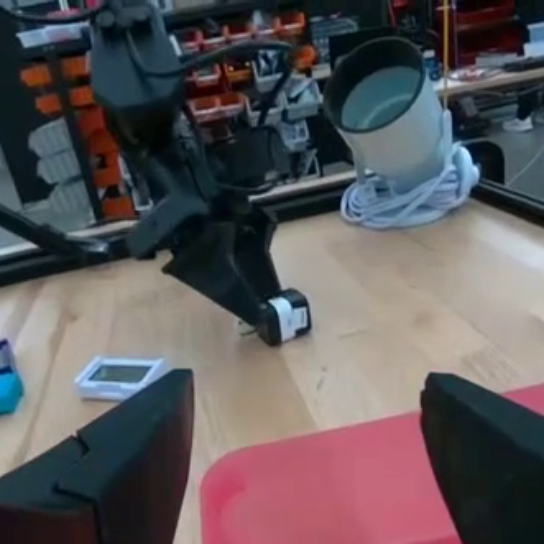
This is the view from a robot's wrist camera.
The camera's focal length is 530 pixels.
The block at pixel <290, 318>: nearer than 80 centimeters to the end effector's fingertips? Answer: yes
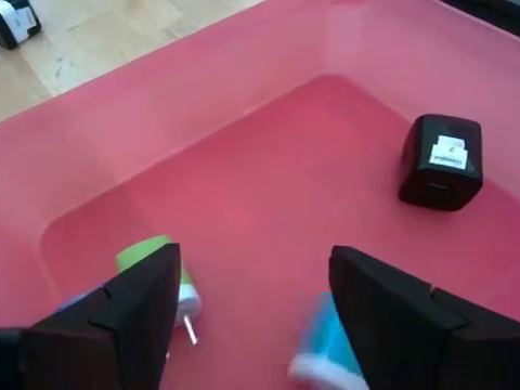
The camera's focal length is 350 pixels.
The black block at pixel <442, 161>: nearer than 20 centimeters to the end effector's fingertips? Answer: yes
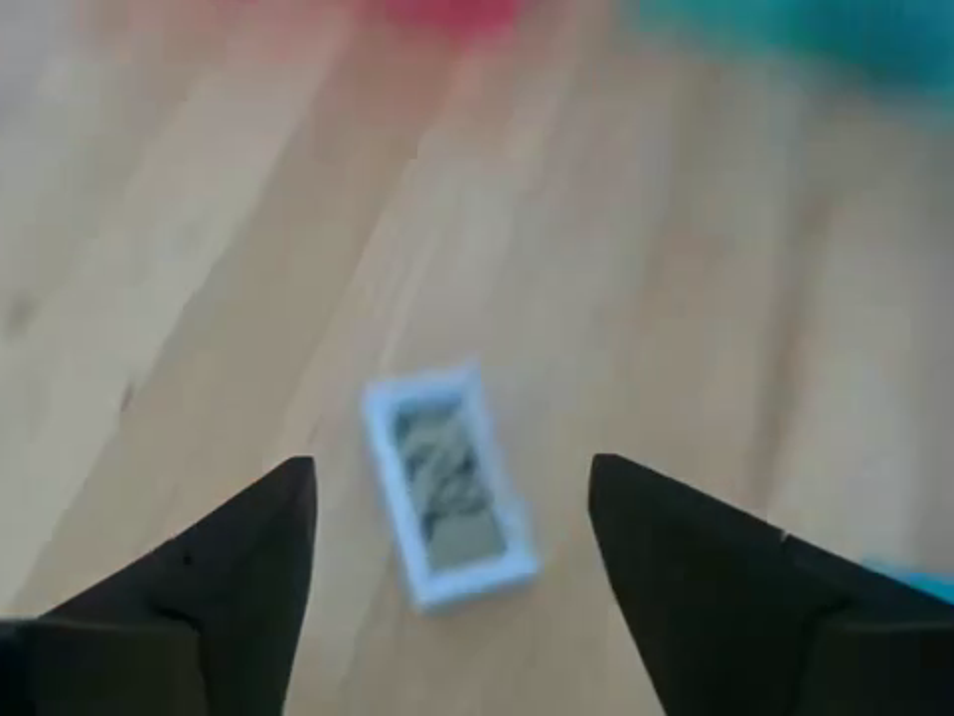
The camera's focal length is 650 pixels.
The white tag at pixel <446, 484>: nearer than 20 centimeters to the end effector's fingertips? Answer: yes
